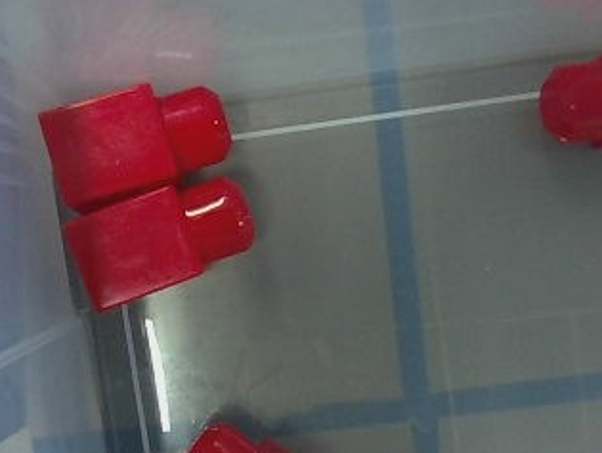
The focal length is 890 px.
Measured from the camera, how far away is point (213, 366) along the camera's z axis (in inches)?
12.53

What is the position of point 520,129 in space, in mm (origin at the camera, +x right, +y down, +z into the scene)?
(80, -35, 323)

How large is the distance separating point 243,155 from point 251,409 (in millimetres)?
92

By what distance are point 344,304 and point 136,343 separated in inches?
3.00

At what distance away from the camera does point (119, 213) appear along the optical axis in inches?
11.08

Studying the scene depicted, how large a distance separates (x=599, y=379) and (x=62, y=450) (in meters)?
0.193

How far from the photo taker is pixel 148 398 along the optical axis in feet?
1.040

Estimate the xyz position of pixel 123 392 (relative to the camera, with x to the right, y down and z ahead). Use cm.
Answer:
(-6.4, 6.0, 31.7)

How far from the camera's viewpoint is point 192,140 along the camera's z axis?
0.968 feet

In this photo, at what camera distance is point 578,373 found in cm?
32.6

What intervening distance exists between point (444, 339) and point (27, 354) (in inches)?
5.80

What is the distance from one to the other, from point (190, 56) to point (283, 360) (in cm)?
11.7

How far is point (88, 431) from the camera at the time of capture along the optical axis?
30.2 cm

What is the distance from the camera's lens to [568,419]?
1.068 ft

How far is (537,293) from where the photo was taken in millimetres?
325

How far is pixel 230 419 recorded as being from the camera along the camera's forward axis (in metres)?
0.319

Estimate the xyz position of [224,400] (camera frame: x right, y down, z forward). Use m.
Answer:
(-0.028, 0.063, 0.319)

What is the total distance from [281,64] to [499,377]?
0.138 metres
